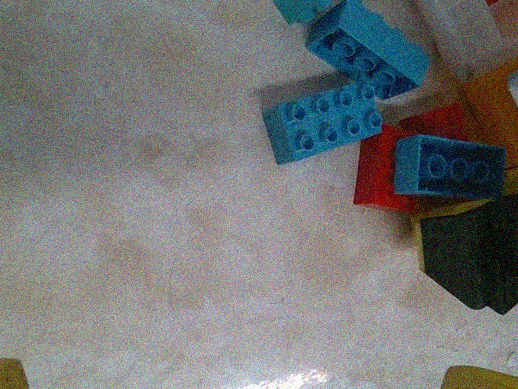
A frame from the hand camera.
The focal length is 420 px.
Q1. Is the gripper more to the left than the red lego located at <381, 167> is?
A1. Yes

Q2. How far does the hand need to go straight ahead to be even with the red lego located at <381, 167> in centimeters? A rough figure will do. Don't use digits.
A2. Seventeen centimetres

